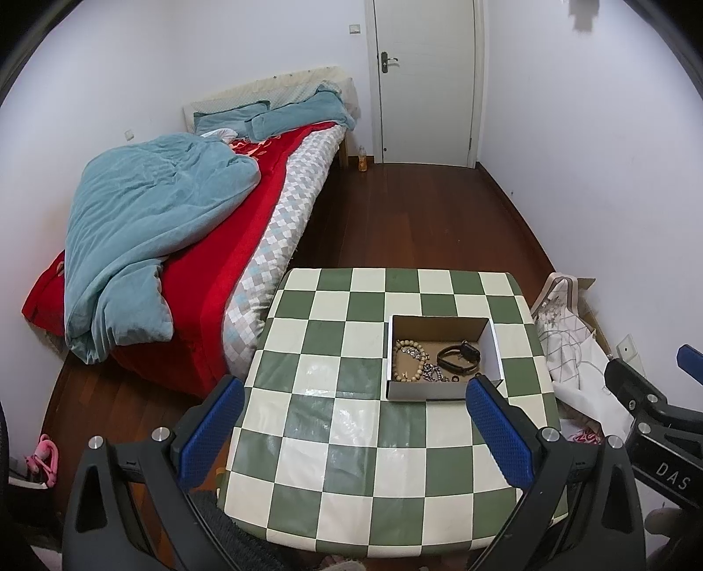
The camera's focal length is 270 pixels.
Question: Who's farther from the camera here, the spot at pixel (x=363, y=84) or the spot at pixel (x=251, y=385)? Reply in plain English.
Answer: Looks like the spot at pixel (x=363, y=84).

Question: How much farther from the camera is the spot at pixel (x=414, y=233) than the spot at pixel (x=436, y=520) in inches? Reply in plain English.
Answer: About 47.8 inches.

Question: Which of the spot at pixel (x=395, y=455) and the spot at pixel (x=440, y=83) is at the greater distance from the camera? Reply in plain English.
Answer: The spot at pixel (x=440, y=83), it's more distant.

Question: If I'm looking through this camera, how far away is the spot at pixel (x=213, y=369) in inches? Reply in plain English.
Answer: Roughly 21.8 inches from the viewpoint.

